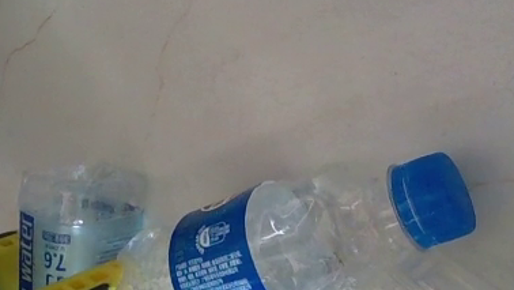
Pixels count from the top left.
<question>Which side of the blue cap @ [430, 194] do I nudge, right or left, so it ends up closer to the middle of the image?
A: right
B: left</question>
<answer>A: right</answer>
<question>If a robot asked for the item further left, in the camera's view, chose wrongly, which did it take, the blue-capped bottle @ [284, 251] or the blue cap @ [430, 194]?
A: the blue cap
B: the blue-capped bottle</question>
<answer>A: the blue cap</answer>
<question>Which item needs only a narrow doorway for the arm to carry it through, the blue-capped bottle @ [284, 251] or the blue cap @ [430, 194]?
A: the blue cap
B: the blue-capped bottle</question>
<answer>A: the blue cap</answer>
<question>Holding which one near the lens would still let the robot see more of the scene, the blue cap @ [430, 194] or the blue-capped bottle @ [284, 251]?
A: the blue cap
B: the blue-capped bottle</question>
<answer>A: the blue cap</answer>
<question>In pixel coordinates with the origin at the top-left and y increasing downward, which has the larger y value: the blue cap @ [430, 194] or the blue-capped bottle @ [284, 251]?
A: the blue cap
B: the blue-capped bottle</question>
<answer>B: the blue-capped bottle</answer>
